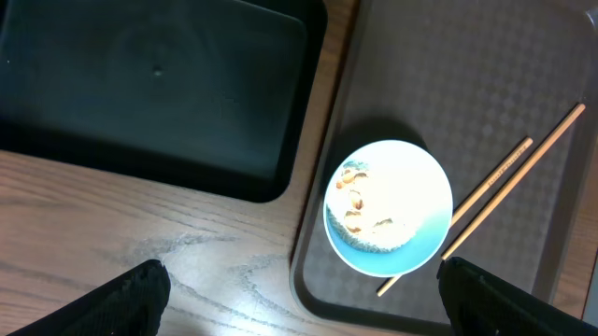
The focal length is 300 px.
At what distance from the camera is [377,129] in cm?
30.8

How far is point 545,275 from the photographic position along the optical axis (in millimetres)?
346

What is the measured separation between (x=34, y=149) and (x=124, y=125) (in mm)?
73

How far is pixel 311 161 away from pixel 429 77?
0.15m

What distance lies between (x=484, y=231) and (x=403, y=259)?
11.8cm

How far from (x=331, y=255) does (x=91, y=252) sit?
22.3 cm

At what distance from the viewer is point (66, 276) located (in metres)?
0.27

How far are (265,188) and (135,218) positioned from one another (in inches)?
4.80

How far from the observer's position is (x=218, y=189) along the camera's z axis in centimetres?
28.3

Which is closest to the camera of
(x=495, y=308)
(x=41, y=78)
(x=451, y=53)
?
(x=495, y=308)

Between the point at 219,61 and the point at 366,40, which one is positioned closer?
the point at 219,61

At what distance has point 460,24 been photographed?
317mm

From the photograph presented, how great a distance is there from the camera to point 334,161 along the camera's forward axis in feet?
0.99

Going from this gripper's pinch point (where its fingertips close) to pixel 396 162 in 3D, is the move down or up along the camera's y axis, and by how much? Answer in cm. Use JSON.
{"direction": "up", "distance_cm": 3.9}

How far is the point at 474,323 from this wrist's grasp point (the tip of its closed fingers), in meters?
0.05

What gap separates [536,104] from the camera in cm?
33.8

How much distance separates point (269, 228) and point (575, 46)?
1.305 ft

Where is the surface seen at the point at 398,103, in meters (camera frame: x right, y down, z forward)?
(0.099, -0.067, 0.310)

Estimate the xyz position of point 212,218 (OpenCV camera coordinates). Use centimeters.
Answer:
(-8.5, 4.8, 28.9)

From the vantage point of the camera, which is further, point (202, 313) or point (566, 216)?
point (566, 216)

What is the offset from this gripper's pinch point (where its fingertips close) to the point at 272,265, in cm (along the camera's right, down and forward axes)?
(-2.8, 6.2, 20.6)

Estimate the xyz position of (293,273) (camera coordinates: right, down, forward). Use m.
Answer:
(-0.007, 0.100, 0.292)

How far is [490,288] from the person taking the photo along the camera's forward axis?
2.68 inches

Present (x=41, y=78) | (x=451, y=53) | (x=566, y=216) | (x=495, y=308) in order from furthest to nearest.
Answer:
(x=566, y=216), (x=451, y=53), (x=41, y=78), (x=495, y=308)

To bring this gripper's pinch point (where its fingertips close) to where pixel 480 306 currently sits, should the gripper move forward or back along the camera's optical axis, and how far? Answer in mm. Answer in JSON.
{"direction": "back", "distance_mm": 23}

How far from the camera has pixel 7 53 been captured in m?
0.25
